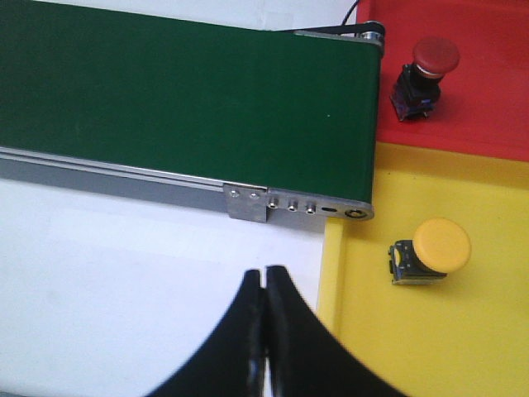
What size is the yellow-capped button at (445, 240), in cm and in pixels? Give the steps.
Actual size: about 3.7 cm
Endpoints: (423, 263), (460, 226)
Size in pixels = sqrt((460 - 423)^2 + (263 - 226)^2) = 52 px
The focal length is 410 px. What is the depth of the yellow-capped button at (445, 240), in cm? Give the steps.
Distance from the camera = focal length * actual size / size in pixels = 410 * 3.7 / 52 = 29.2 cm
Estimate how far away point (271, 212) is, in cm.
36.9
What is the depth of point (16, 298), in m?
0.34
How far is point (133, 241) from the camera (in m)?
0.36
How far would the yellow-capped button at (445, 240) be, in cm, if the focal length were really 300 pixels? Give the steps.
Distance from the camera = focal length * actual size / size in pixels = 300 * 3.7 / 52 = 21.3 cm
